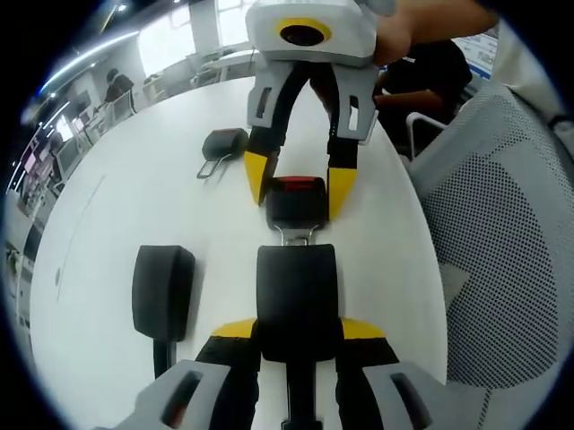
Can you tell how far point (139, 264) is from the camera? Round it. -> approx. 12cm
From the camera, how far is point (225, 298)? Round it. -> approx. 13cm
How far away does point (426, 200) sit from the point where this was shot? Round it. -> approx. 19cm
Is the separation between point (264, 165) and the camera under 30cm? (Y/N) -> Y
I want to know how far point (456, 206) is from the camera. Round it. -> approx. 15cm
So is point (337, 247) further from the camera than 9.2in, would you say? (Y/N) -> N
